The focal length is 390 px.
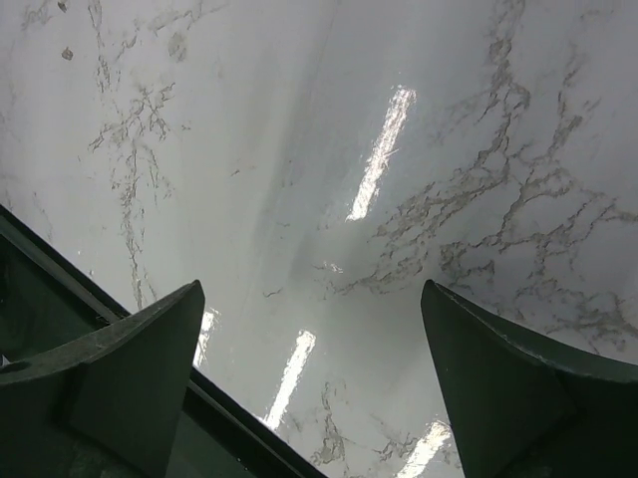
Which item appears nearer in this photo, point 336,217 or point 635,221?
point 635,221

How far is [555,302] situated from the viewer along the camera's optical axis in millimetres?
131

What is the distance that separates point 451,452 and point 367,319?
0.066 meters

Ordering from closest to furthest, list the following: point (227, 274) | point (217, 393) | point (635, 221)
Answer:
point (635, 221) → point (227, 274) → point (217, 393)

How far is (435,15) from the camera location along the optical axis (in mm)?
130

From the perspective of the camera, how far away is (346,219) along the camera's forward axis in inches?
6.43

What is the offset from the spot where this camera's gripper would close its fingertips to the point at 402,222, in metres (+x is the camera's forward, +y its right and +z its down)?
(0.003, 0.035, -0.028)

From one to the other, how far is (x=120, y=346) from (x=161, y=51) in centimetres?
16.2

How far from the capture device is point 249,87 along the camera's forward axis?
6.80 inches

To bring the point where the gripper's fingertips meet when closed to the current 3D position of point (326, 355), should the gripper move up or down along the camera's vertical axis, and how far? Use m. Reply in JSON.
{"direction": "down", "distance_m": 0.034}

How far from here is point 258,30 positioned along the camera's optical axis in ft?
0.539

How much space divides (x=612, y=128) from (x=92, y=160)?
262mm

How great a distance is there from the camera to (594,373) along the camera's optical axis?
2.60 inches

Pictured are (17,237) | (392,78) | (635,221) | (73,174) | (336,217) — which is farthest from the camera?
(17,237)

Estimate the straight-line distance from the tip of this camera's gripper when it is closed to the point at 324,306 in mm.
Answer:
31

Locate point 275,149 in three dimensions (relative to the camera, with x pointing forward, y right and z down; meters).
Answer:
(0.173, -0.018, -0.040)

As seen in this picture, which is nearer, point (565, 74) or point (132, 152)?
point (565, 74)

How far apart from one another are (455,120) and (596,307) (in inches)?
3.03

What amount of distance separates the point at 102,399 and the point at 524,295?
0.131m

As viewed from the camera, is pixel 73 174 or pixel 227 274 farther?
pixel 73 174

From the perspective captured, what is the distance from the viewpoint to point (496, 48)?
0.124 metres

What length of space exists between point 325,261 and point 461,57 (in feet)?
0.309

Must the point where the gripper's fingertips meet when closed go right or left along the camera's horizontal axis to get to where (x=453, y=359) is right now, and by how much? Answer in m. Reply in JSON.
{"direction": "right", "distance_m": 0.043}

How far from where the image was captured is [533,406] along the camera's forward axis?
0.245 ft

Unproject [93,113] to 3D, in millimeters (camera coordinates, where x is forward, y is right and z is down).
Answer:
(231, -134, -76)

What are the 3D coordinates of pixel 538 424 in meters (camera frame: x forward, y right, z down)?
(0.073, 0.042, 0.035)

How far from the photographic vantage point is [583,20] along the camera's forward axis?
0.112 metres
